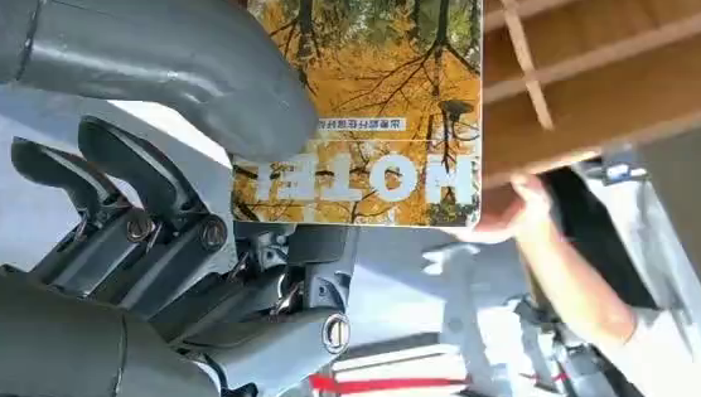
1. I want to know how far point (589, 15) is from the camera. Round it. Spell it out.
Nineteen centimetres.
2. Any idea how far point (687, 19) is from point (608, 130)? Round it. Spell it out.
Four centimetres.
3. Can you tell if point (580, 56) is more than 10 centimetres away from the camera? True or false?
True.
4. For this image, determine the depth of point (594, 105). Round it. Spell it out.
Twenty-one centimetres.
